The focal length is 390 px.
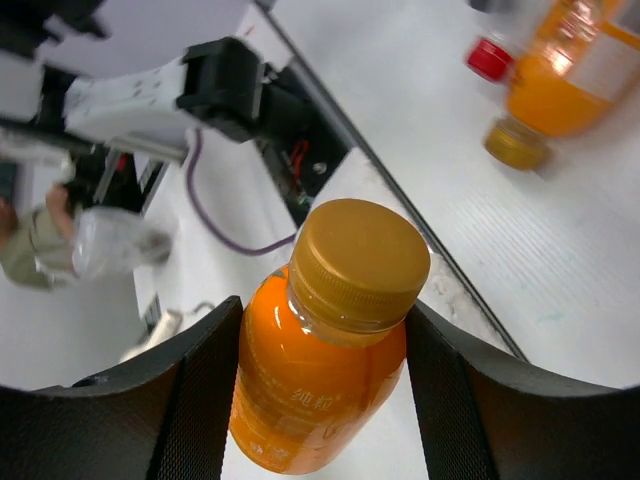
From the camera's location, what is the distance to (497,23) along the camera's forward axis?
0.30 metres

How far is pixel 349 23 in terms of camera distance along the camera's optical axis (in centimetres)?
43.1

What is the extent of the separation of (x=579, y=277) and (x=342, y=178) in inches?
9.32

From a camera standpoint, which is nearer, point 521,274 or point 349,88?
point 521,274

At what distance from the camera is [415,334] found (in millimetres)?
117

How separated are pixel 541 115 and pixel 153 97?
0.36 metres

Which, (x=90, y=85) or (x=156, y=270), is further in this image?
(x=156, y=270)

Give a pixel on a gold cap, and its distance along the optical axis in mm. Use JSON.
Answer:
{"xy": [358, 262], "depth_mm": 99}

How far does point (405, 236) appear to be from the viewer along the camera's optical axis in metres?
0.11

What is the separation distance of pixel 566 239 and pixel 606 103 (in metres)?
0.08

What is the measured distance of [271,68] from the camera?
1.730 feet

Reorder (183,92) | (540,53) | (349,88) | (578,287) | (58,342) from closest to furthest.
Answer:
(540,53)
(578,287)
(183,92)
(349,88)
(58,342)

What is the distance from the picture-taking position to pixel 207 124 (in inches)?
15.61

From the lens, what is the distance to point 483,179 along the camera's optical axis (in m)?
0.29

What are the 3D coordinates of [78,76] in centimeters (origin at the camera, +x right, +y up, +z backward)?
(-29.8, 20.2, -46.3)

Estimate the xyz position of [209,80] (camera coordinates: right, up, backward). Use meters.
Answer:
(-0.112, 0.156, -0.369)

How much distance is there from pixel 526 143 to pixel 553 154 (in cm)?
2.2

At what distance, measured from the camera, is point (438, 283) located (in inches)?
12.17
